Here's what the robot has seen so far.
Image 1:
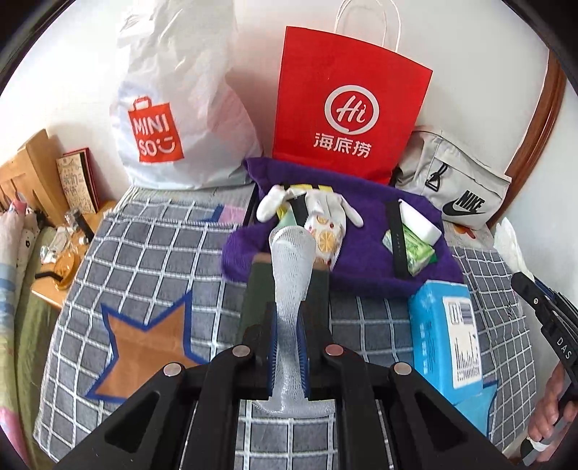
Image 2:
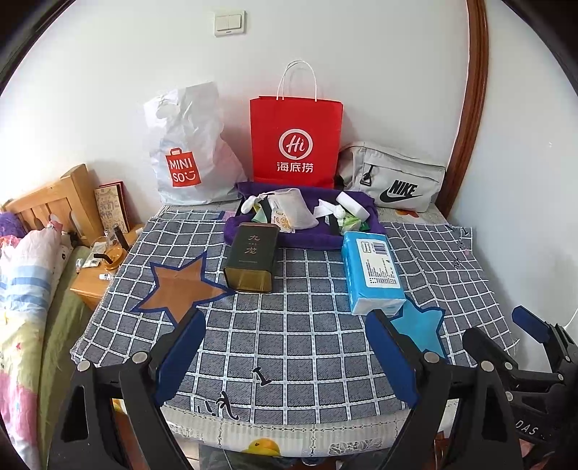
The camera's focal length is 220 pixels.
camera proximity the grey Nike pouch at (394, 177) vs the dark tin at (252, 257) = The dark tin.
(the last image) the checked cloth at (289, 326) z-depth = 0.339 m.
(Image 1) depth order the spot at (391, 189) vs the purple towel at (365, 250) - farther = The spot at (391, 189).
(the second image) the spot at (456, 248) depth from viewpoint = 0.495 m.
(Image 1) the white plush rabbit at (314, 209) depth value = 0.272 m.
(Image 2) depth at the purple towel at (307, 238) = 0.448 m.
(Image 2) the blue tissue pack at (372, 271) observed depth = 0.352 m.
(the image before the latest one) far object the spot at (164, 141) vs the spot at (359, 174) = The spot at (359, 174).
